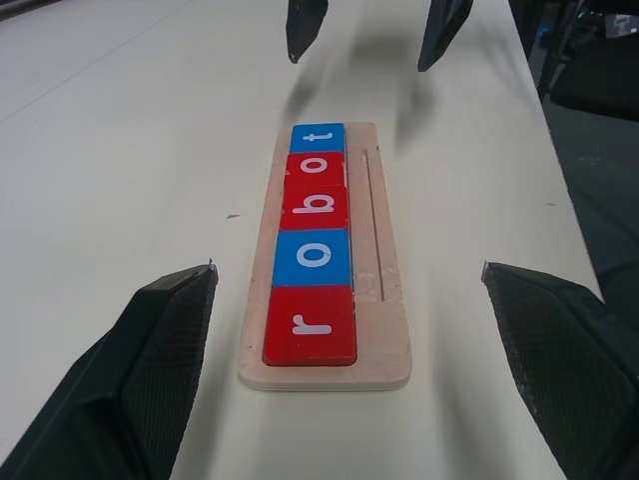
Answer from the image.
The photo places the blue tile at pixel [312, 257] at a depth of 0.146 metres.
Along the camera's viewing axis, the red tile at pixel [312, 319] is 0.127 metres out.
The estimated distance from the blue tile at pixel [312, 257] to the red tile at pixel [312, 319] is 0.027 metres.
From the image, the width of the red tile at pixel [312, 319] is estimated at 0.028 metres.
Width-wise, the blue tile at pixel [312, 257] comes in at 0.027 metres.
